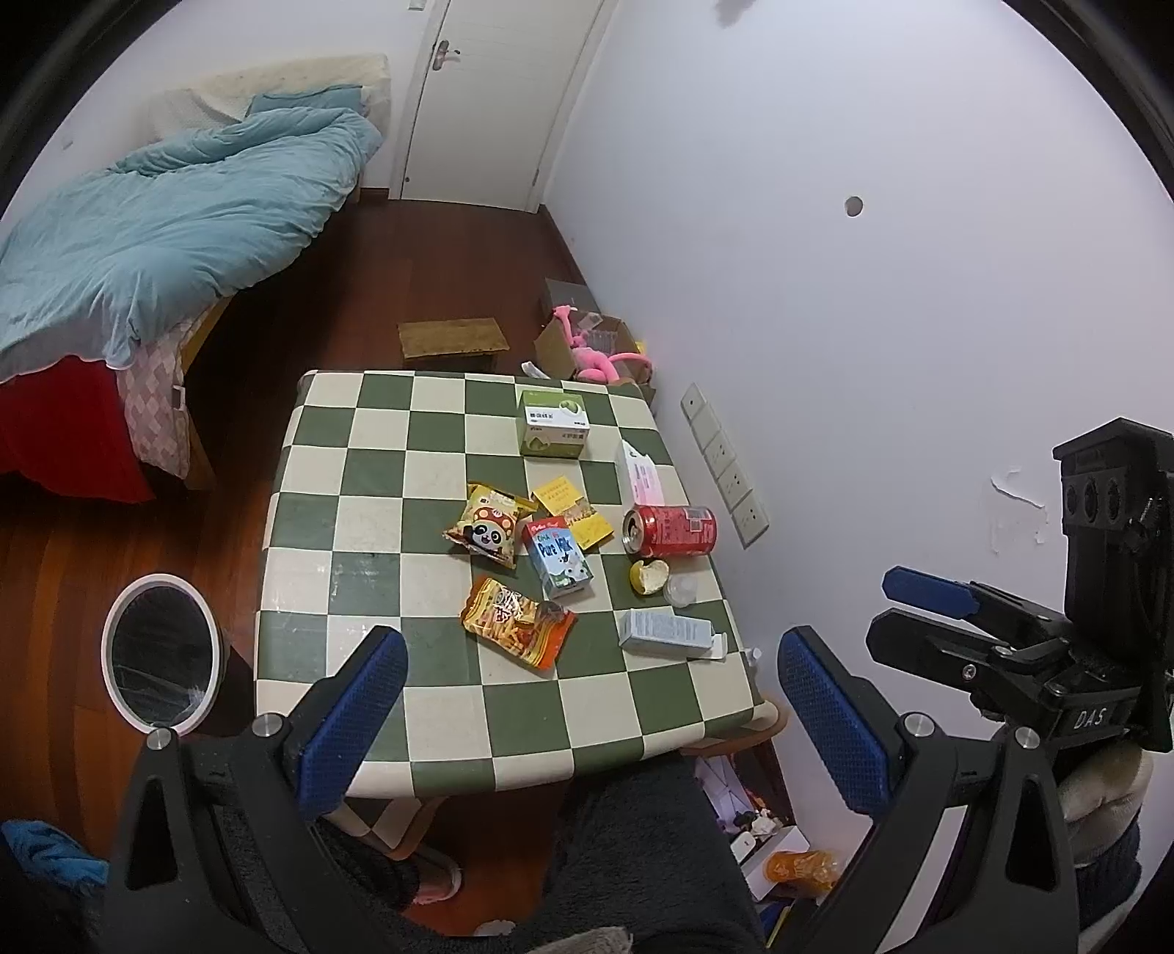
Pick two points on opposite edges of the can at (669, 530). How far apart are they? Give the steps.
Real size ≈ 6.1 cm
Opposite edges: (669, 506), (669, 556)
Size in pixels = 556 − 506 = 50 px
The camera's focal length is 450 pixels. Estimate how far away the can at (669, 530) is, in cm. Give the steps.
Distance = focal length × real size ÷ size in pixels = 450 × 6.1 ÷ 50 = 54.9 cm
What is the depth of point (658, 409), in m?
1.28
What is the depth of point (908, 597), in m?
0.20
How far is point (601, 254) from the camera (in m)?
1.62
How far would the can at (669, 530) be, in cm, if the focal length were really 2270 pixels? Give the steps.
Distance = focal length × real size ÷ size in pixels = 2270 × 6.1 ÷ 50 = 276.9 cm
